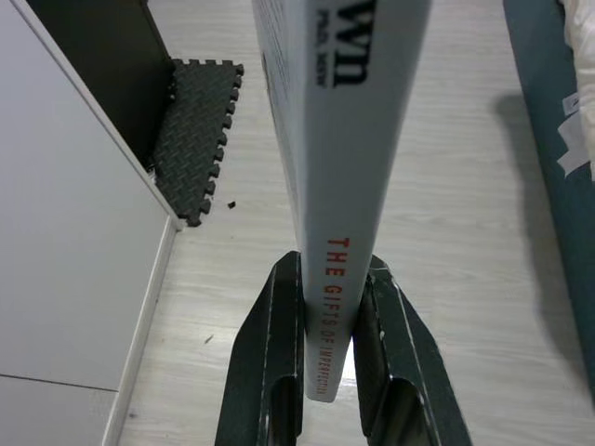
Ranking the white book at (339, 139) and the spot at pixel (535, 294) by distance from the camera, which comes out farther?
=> spot at pixel (535, 294)
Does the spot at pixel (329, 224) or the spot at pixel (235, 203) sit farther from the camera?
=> spot at pixel (235, 203)
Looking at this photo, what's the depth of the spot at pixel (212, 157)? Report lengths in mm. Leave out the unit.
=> 1004
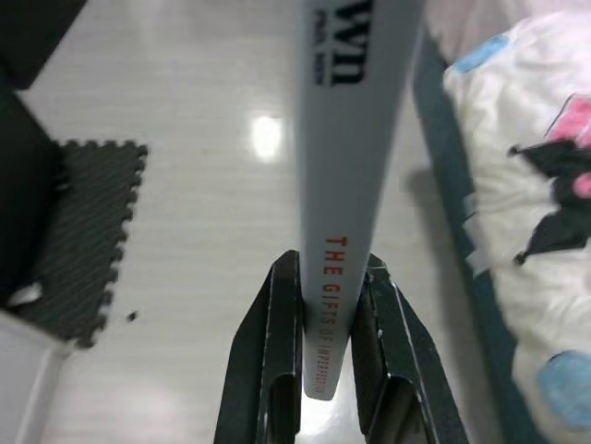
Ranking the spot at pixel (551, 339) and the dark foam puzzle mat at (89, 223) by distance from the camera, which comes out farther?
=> dark foam puzzle mat at (89, 223)
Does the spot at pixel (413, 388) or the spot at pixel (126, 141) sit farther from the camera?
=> spot at pixel (126, 141)
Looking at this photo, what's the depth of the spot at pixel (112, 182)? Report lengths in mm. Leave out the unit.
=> 997
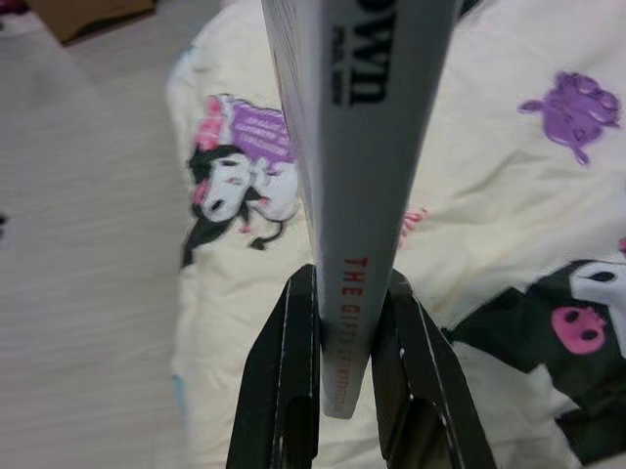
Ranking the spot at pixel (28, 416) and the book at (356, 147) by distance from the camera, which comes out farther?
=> spot at pixel (28, 416)
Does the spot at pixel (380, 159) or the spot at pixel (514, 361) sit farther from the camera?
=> spot at pixel (514, 361)
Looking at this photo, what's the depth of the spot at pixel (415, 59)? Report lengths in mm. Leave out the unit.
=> 45
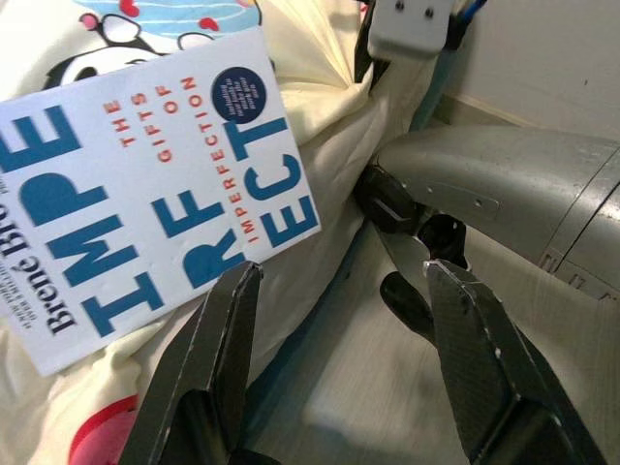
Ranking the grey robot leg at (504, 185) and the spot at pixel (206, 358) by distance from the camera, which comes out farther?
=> grey robot leg at (504, 185)
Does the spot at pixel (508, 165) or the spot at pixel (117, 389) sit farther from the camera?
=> spot at pixel (508, 165)
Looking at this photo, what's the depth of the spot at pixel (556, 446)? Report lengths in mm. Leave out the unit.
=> 64
